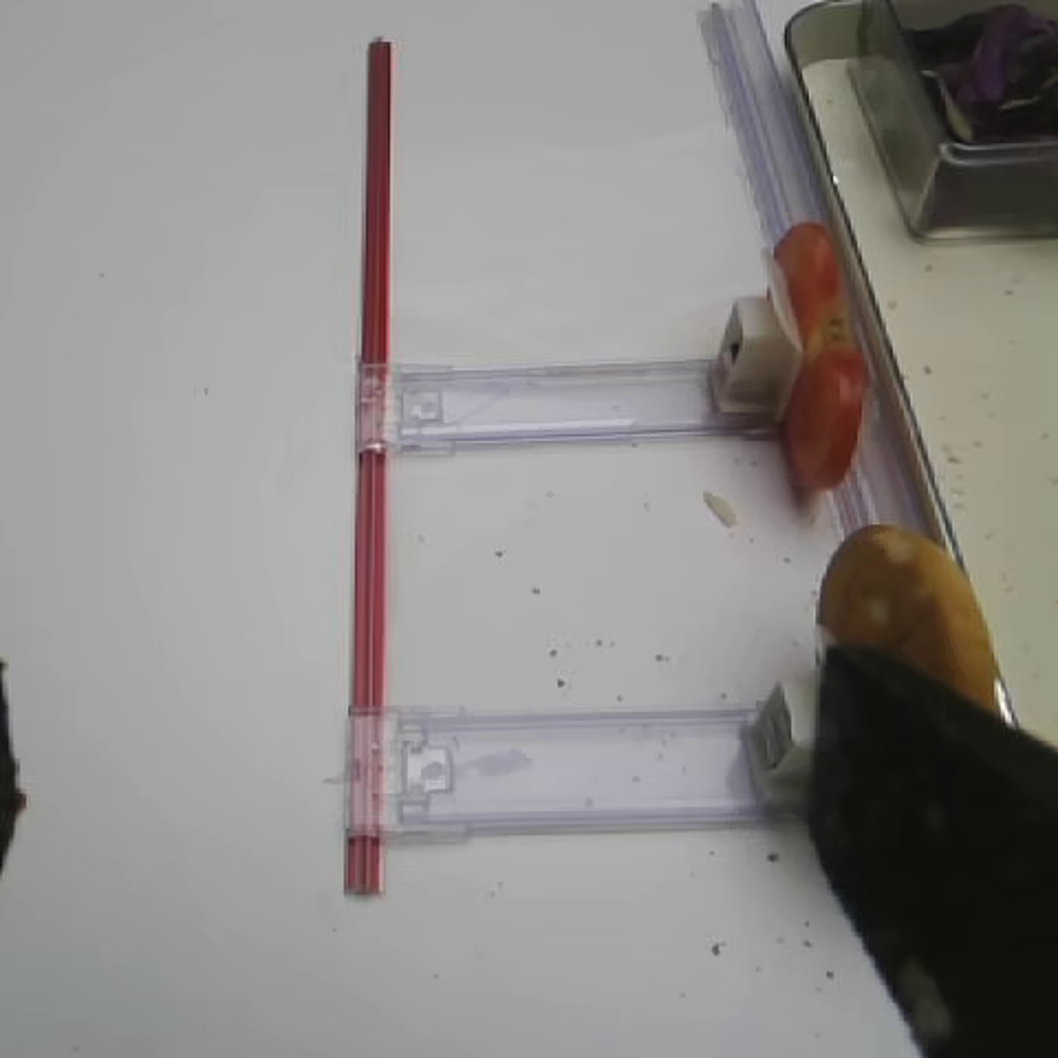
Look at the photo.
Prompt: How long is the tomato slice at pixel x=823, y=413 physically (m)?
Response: ~0.046 m.

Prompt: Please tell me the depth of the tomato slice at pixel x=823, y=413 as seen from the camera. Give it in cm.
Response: ~34.4 cm.

